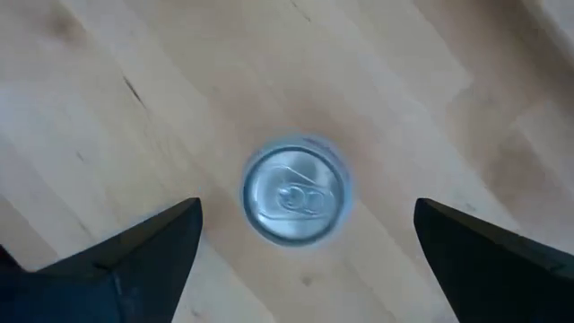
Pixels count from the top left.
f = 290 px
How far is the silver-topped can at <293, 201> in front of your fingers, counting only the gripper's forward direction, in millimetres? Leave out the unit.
145
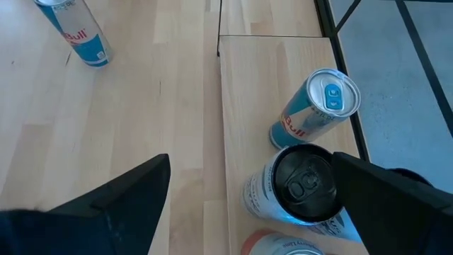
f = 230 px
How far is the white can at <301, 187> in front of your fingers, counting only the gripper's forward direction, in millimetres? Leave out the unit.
39
